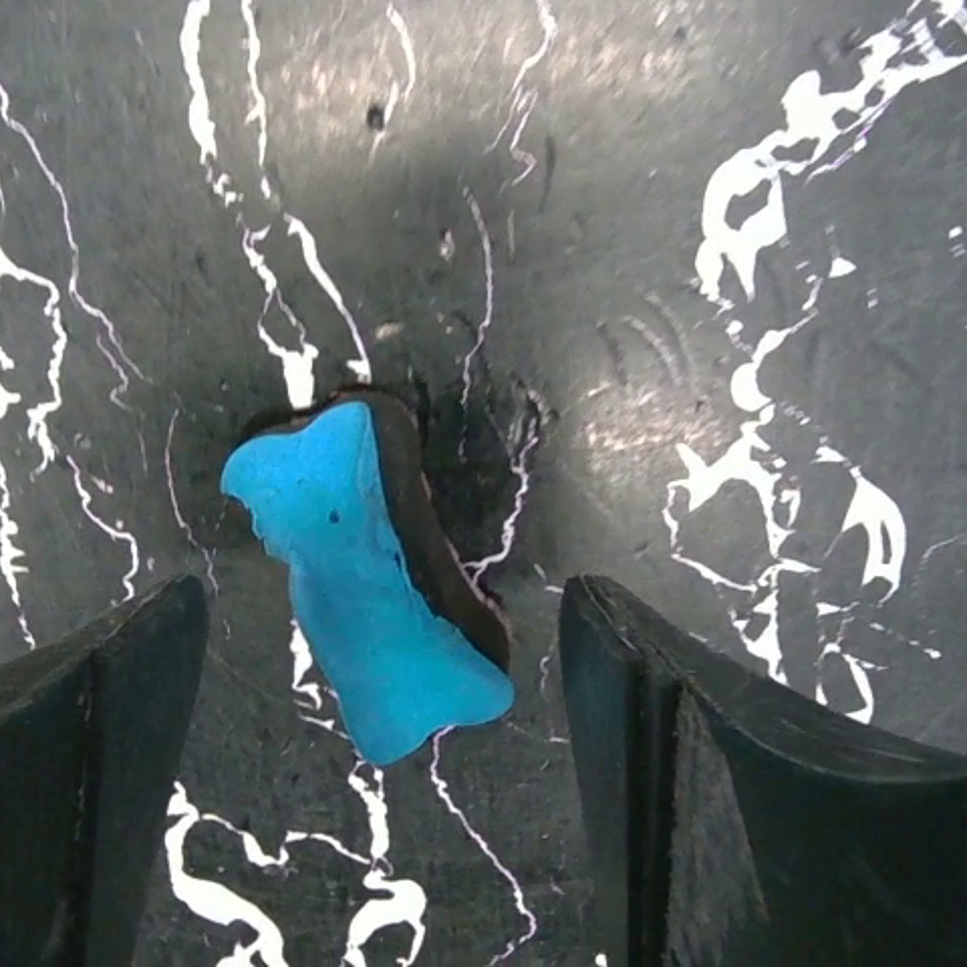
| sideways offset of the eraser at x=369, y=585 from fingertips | 0.3cm left |
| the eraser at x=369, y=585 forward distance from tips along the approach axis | 1.1cm |
